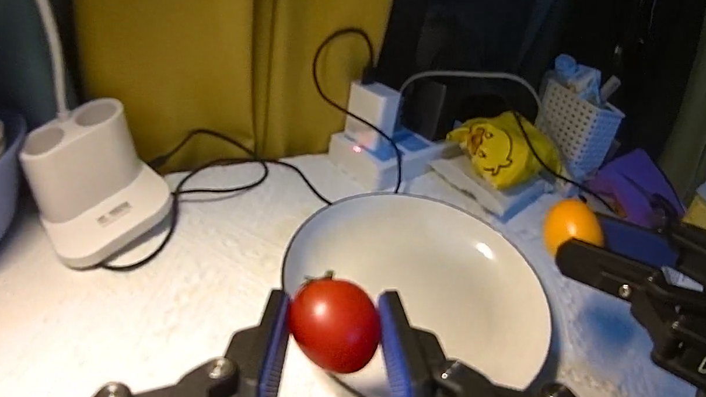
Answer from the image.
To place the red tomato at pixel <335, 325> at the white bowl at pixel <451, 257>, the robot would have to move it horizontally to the right in the image.
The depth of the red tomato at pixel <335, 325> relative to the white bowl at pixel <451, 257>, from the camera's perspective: closer.
